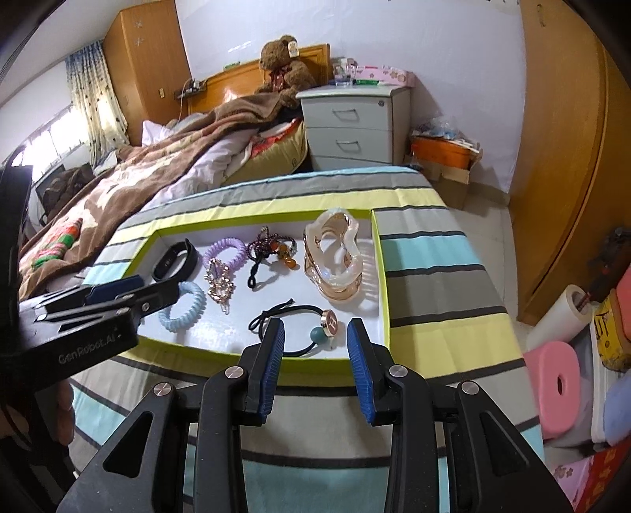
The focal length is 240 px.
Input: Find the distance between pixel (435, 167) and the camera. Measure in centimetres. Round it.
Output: 95 cm
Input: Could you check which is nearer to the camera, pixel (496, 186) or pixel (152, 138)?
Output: pixel (496, 186)
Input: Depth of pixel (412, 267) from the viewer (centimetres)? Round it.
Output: 21 cm
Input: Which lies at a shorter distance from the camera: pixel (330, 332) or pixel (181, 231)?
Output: pixel (330, 332)
